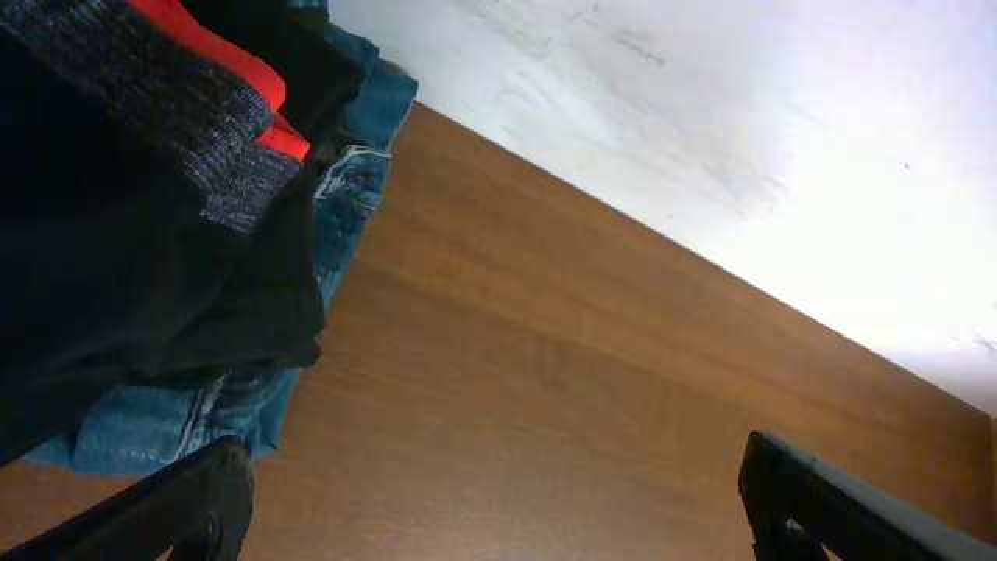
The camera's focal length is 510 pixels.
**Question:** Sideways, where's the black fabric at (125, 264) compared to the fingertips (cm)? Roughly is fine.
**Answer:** left: 11 centimetres

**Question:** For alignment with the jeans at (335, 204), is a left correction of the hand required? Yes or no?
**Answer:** yes

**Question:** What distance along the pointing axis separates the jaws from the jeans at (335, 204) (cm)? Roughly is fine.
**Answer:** 23 centimetres

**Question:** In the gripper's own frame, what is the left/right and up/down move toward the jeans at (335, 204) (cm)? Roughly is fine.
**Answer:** left: 10 centimetres, down: 2 centimetres

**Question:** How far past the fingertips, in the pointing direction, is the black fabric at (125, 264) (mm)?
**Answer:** 67 millimetres

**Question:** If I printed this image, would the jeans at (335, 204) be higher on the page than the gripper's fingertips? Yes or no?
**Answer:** yes

